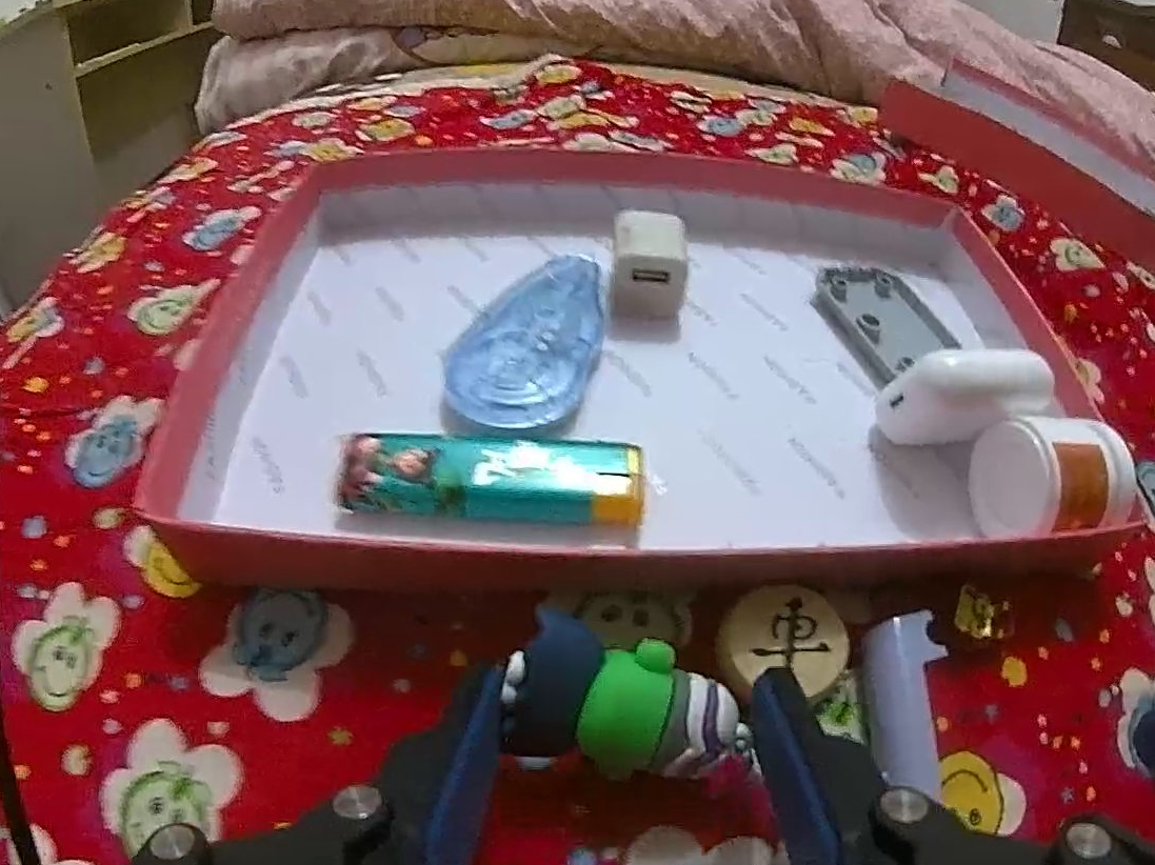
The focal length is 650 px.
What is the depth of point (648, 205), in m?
0.241
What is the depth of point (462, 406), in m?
0.174
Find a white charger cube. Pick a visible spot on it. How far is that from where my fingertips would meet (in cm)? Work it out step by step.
Where the fingertips would meet: at (622, 683), depth: about 13.1 cm
White charger cube: at (648, 281), depth: about 20.2 cm
Forward = object depth - fingertip depth = 20.2 - 13.1 = 7.1 cm
Right of the fingertips: about 0.8 cm
Down from the fingertips: about -11.2 cm
Distance = sqrt(forward^2 + right^2 + down^2) = sqrt(7.1^2 + 0.8^2 + (-11.2)^2) = 13.3 cm
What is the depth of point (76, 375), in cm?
17.9
